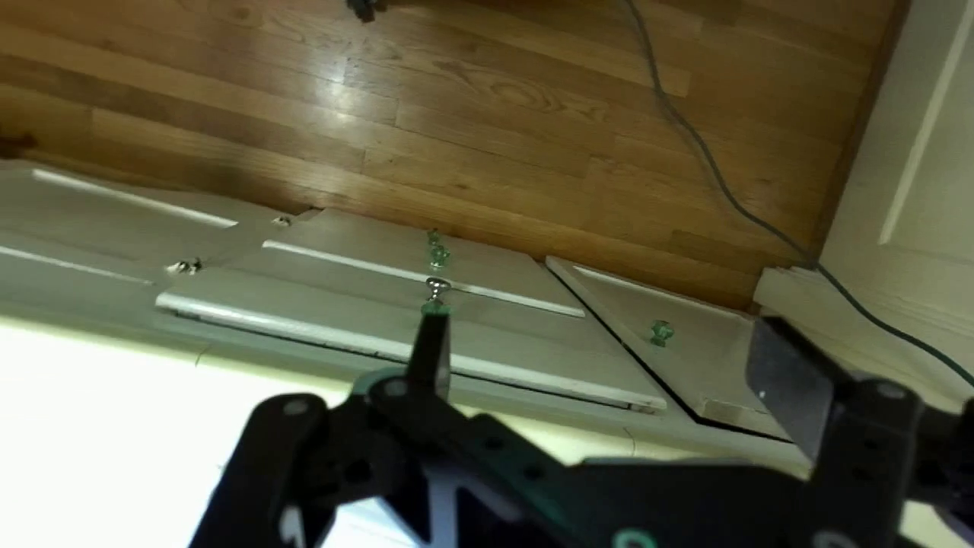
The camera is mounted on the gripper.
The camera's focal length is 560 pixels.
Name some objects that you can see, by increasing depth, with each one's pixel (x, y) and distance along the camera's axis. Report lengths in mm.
1. white cabinet door: [294, 292]; 531 mm
2. white cabinet door: [68, 240]; 550 mm
3. white cabinet door: [704, 362]; 647 mm
4. green glass knob: [662, 331]; 665 mm
5. green glass knob: [439, 254]; 854 mm
6. white cabinet door: [358, 241]; 855 mm
7. white cabinet door: [902, 228]; 1016 mm

